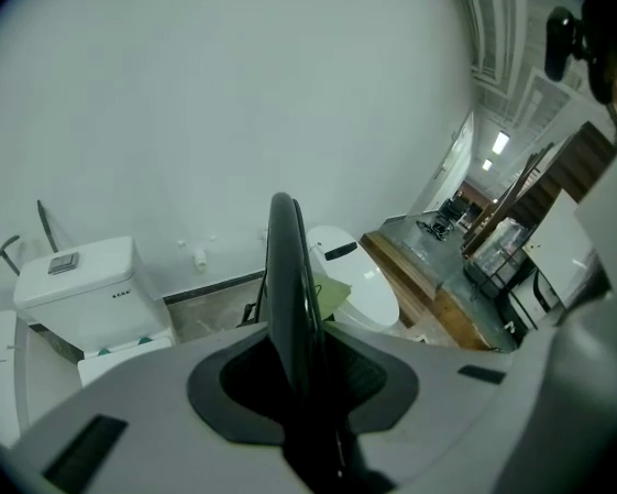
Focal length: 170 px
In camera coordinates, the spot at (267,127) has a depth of 52.3 cm.
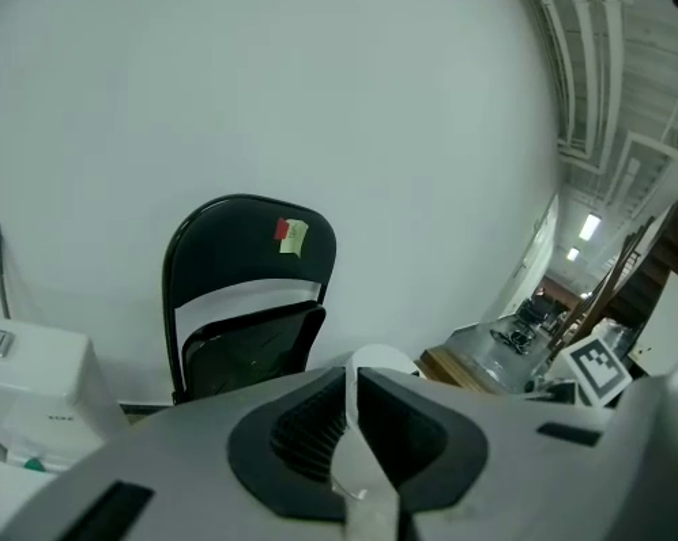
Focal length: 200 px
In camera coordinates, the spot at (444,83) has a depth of 50.0 cm.
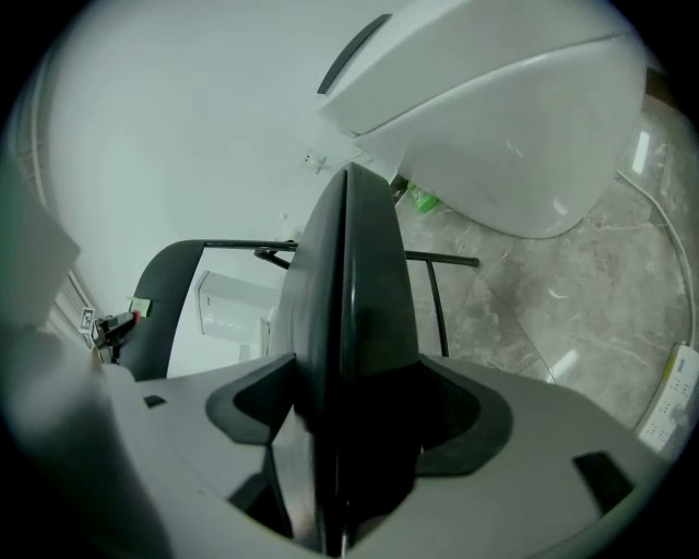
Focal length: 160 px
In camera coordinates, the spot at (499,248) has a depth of 35.4 cm.
